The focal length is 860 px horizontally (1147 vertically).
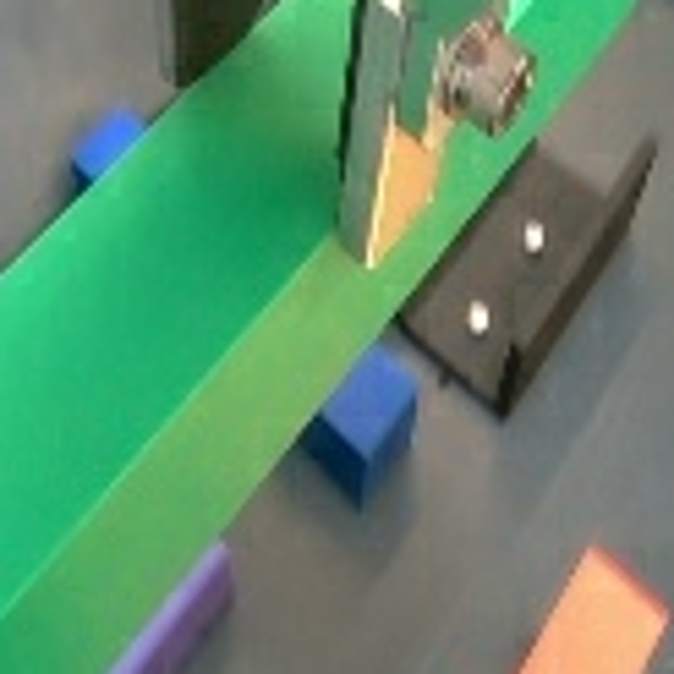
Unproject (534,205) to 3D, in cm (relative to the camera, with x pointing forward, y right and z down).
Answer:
(46.6, 10.3, -5.2)

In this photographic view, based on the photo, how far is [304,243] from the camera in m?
0.161

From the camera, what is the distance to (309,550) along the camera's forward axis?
1.263 feet

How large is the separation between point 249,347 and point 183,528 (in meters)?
0.029

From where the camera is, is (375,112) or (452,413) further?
(452,413)

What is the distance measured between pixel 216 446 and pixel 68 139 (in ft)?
1.101

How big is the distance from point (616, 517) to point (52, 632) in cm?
30.9

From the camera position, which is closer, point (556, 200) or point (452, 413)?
point (452, 413)

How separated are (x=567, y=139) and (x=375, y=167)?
0.381 meters

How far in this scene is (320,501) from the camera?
395 millimetres

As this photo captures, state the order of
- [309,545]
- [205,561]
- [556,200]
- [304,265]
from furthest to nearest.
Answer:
[556,200]
[309,545]
[205,561]
[304,265]

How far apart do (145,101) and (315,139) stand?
337mm

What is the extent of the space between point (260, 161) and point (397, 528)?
9.58 inches

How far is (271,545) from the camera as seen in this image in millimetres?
385

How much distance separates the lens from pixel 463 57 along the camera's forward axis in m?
0.127

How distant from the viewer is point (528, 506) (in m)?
0.399

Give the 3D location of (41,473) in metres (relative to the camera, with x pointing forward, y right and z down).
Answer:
(0.140, -0.049, 0.017)

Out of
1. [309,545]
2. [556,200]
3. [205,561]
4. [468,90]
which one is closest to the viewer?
[468,90]

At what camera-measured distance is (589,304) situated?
0.448m

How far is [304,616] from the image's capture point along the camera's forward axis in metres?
0.372

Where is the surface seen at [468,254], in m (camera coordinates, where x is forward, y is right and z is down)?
(0.451, 0.066, -0.032)

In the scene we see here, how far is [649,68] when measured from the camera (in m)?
0.522

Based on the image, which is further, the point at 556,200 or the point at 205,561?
the point at 556,200
